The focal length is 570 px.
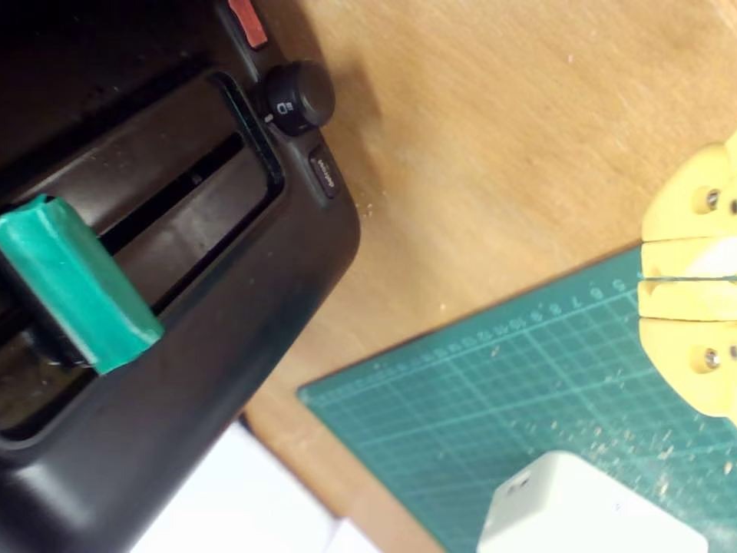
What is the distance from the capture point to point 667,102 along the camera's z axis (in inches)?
11.38

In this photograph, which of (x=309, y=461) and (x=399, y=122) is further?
(x=309, y=461)

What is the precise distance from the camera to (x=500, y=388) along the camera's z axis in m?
0.454

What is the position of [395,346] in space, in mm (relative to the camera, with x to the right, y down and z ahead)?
(24, 60, 485)

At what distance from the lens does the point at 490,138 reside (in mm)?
338

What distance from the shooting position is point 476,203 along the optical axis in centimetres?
36.7

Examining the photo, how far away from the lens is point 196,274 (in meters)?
0.245

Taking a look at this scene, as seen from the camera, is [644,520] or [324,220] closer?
[324,220]

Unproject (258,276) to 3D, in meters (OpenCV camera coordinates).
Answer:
(-0.055, 0.000, 0.278)

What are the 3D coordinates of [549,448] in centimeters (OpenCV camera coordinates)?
(14.5, 13.8, 47.0)

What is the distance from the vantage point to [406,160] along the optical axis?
1.216 feet

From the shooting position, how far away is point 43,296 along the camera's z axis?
0.179 metres

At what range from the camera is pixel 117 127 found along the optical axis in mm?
221

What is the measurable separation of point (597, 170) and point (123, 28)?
9.72 inches

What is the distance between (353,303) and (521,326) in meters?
0.137

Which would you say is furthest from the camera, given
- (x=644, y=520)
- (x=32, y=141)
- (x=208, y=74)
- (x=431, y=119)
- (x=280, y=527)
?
(x=280, y=527)

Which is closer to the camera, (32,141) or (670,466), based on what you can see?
(32,141)

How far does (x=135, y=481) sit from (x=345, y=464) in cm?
45.2

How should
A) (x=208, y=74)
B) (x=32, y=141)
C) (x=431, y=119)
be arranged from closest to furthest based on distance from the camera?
(x=32, y=141) → (x=208, y=74) → (x=431, y=119)

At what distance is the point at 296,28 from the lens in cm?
34.7

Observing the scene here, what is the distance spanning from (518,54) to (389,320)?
0.756 ft

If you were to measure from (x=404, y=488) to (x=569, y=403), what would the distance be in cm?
24.8

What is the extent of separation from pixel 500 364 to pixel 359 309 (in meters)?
0.120
